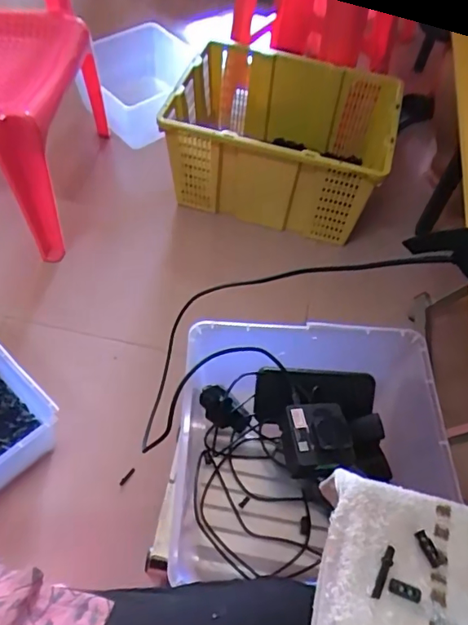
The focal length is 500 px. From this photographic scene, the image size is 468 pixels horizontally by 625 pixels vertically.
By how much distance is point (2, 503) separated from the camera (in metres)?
0.840

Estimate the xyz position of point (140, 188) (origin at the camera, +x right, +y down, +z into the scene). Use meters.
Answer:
(-0.243, -0.322, 1.301)

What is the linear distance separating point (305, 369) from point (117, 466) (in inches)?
15.84

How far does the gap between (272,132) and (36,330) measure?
874mm

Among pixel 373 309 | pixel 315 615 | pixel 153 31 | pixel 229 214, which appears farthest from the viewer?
pixel 153 31

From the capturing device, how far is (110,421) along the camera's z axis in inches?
35.46

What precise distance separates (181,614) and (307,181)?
0.876 meters

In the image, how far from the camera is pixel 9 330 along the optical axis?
102.3cm

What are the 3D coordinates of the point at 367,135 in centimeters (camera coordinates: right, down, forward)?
(35.2, -46.8, 131.8)

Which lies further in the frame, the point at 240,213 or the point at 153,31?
the point at 153,31

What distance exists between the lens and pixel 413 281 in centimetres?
102.6

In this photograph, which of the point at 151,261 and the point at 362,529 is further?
the point at 151,261

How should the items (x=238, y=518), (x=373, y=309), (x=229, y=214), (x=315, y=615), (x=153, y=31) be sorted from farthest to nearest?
1. (x=153, y=31)
2. (x=229, y=214)
3. (x=373, y=309)
4. (x=238, y=518)
5. (x=315, y=615)

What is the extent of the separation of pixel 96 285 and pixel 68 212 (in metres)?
0.237

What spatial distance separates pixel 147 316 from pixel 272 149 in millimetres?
706

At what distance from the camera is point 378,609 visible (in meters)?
0.331

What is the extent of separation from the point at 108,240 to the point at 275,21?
884 mm

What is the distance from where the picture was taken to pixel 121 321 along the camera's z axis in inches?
59.95

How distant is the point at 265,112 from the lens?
1.395 metres

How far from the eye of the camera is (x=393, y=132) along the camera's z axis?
105.3cm

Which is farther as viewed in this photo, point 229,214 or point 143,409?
point 229,214

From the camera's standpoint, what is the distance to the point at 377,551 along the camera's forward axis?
1.153 feet

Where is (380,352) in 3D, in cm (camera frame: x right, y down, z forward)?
(19.6, 5.4, 66.9)
